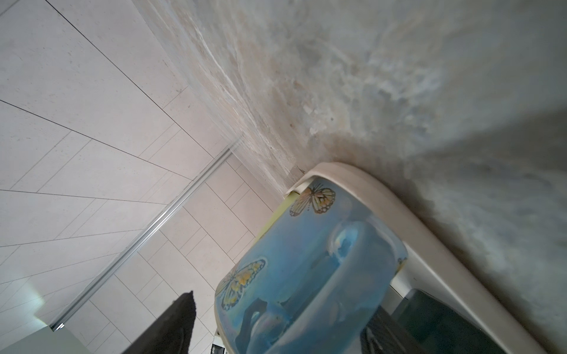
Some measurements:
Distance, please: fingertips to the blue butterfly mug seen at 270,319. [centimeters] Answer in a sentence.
The straight-line distance between the gripper tips and the blue butterfly mug seen at 270,319 is 1.5 cm.
